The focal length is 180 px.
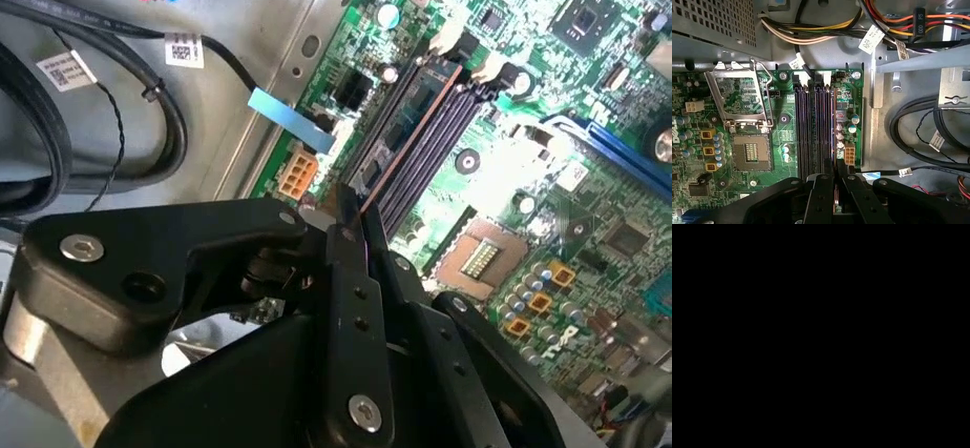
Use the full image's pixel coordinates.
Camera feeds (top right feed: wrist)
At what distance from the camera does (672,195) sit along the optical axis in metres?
0.21

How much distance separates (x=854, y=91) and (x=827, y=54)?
0.05 metres

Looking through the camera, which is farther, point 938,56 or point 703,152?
point 703,152

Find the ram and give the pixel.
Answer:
(836, 198)

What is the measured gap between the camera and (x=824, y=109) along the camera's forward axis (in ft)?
0.60

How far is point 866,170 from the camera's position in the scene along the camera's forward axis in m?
0.21

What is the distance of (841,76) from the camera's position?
0.18m

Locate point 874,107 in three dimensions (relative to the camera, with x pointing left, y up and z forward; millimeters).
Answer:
(-55, 7, 190)

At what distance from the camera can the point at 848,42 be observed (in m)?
0.18

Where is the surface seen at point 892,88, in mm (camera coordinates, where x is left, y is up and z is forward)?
(-71, 25, 183)

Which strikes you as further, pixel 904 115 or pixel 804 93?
pixel 904 115

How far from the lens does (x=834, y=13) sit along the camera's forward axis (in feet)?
0.58

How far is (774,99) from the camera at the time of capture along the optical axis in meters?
0.19

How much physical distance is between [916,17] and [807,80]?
0.10m

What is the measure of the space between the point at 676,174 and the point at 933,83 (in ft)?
0.99

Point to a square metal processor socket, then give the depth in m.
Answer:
(741, 101), 0.189 m

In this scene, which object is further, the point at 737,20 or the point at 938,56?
the point at 737,20

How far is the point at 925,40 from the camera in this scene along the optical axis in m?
0.18

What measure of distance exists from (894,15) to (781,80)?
0.12m
